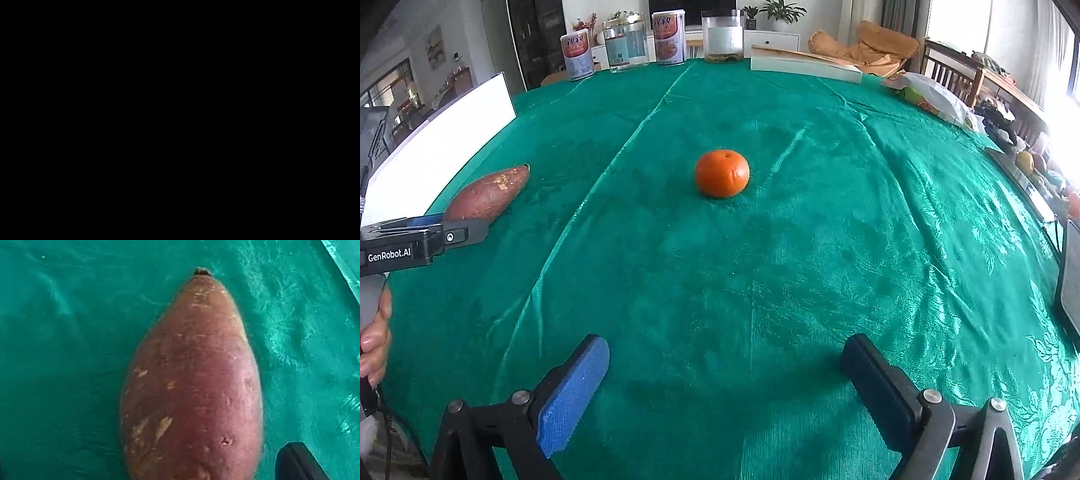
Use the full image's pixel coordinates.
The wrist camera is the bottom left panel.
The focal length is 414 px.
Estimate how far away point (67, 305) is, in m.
0.16
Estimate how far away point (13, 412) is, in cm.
13.2
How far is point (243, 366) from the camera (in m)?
0.11
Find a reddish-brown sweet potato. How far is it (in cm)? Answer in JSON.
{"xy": [192, 411], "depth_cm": 9.6}
